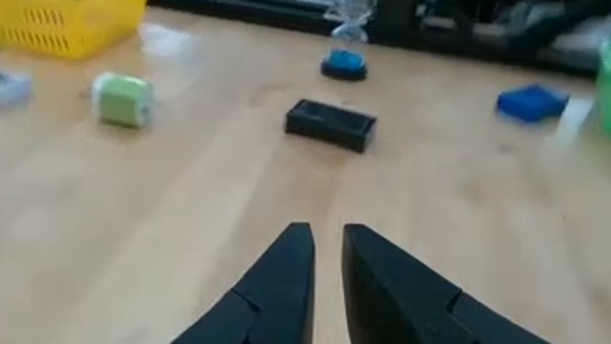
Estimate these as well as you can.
1. Quick one: how much further out is the point at column 161, row 17 than the point at column 229, row 256?
Options: 1451 millimetres | 2988 millimetres | 343 millimetres | 705 millimetres
343 millimetres
2. Which of the point at column 431, row 201 and the point at column 104, row 319 is at the greater distance from the camera?
Options: the point at column 104, row 319 | the point at column 431, row 201
the point at column 431, row 201
3. Looking at this photo, what's the depth of the point at column 32, row 116?
Options: 372 millimetres | 690 millimetres
372 millimetres
4. From this vantage point, how far off is the point at column 252, row 284?
Options: 78 millimetres | 154 millimetres | 307 millimetres | 609 millimetres
78 millimetres
5. What is the depth value of the point at column 55, row 291?
Options: 237 millimetres | 108 millimetres | 49 millimetres | 23 millimetres
237 millimetres
6. In the actual world, the point at column 104, row 319 is how far from the point at column 161, row 17?
Options: 466 millimetres | 287 millimetres
466 millimetres
7. What's the length of the vector from the point at column 229, row 256 to the point at column 55, row 291?
Options: 41 millimetres | 20 millimetres | 10 millimetres | 82 millimetres
82 millimetres
